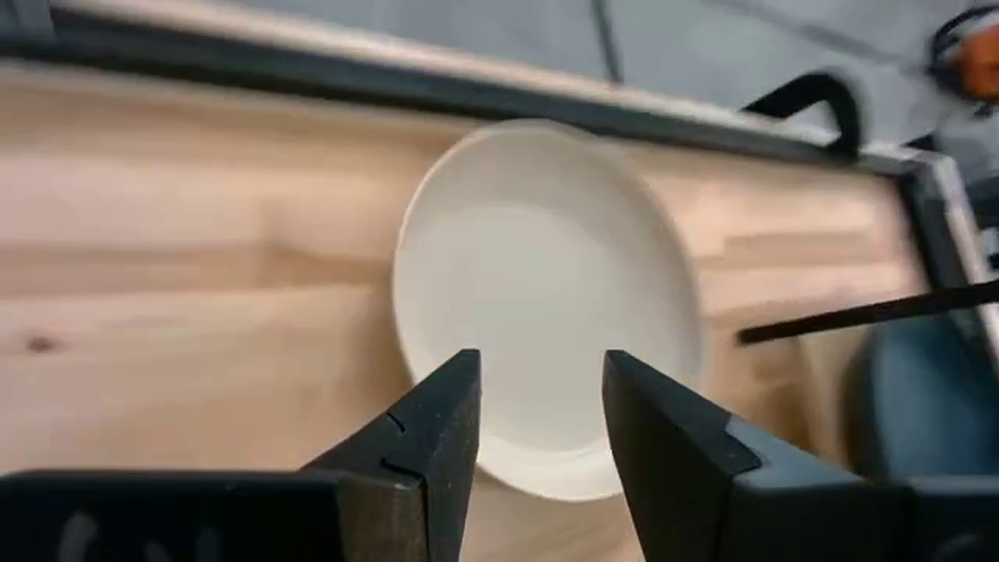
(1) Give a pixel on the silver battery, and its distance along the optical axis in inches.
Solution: I can't find the silver battery in this picture.
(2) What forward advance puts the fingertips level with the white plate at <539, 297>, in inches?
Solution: 7.0 inches
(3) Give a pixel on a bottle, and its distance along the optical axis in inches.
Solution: I don't see the bottle anywhere in the frame.
